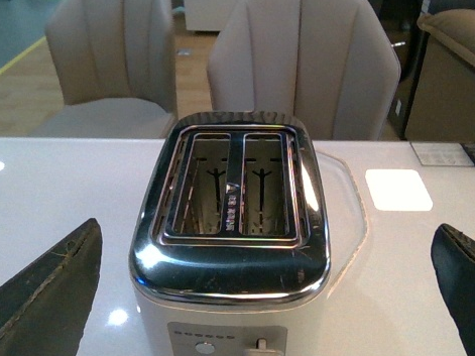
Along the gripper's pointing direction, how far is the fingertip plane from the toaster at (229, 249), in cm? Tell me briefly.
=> Roughly 13.9 cm ahead of the tips.
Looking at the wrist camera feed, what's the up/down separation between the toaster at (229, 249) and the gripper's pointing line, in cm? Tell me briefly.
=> Around 14.1 cm down, I think.
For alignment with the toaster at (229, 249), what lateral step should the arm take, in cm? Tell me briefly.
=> 1.1 cm to the left, approximately.
